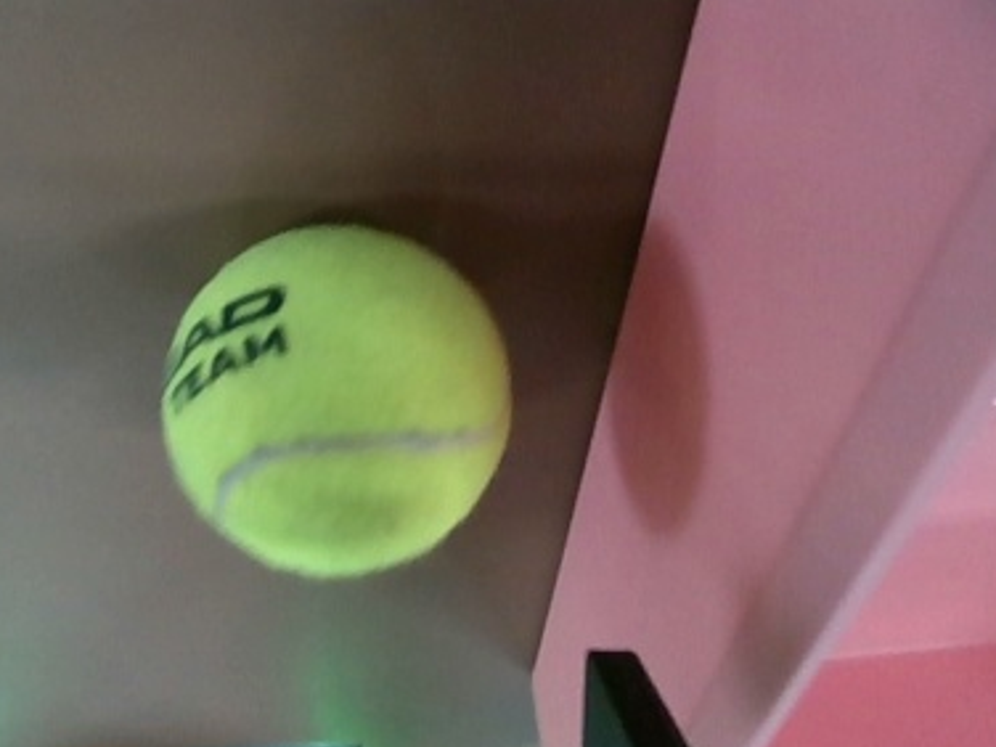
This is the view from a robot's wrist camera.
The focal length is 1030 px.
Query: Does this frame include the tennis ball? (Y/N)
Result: Y
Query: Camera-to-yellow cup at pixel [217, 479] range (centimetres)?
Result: not in view
